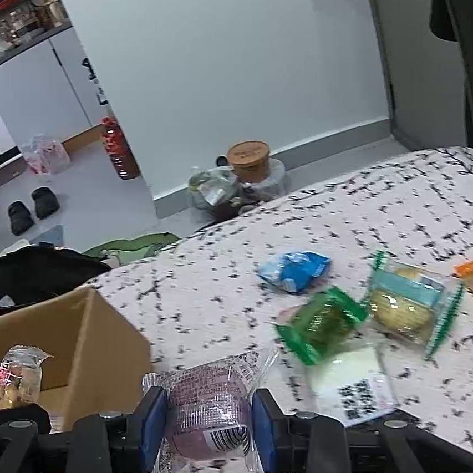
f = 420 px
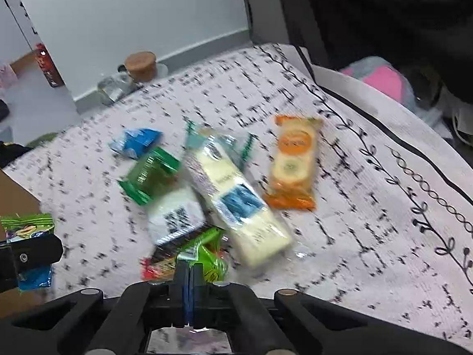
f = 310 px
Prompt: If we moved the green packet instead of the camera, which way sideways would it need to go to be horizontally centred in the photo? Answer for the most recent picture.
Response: Right.

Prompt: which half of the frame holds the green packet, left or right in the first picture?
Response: Right.

